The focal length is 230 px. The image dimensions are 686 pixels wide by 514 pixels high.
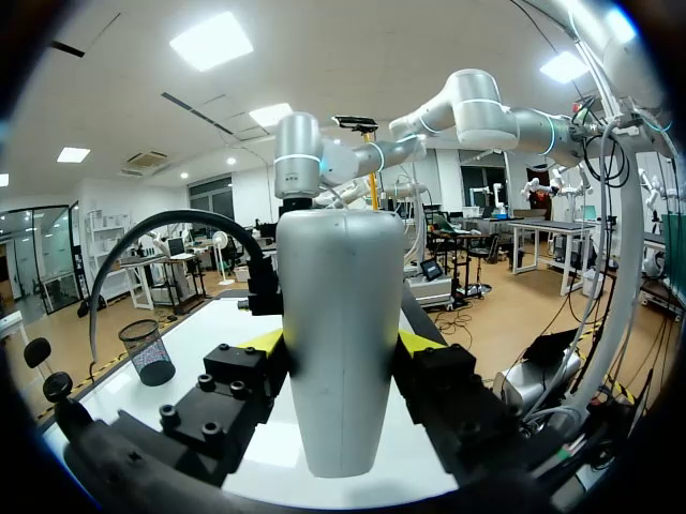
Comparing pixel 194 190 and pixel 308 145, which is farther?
pixel 194 190

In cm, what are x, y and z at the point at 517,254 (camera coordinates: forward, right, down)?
(252.4, 247.7, 5.3)

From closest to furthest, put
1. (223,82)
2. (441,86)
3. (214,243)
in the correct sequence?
(223,82) → (441,86) → (214,243)

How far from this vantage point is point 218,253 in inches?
187.81

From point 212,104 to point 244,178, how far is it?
3.28 m

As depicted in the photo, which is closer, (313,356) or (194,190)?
(313,356)

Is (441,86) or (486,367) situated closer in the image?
(486,367)

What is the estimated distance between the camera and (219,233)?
381.4 centimetres

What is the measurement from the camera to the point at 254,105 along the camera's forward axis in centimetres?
242.9

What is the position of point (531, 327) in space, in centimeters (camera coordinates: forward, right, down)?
(134.0, 159.6, 65.0)

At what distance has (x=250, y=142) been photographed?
3636mm

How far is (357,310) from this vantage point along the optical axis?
0.08 meters

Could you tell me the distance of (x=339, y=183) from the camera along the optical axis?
51.5 centimetres

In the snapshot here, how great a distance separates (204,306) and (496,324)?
205.1cm

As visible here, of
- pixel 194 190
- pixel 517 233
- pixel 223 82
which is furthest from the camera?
pixel 194 190

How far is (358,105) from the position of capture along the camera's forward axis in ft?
9.53

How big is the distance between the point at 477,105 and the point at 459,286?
8.037ft

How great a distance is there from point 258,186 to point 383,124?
3311mm

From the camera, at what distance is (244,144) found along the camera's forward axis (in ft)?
11.89

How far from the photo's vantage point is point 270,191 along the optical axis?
5225mm

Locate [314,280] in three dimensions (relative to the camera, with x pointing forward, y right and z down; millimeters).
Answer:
(81, -10, 11)

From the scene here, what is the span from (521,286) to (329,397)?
3095 millimetres

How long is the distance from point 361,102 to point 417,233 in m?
2.13
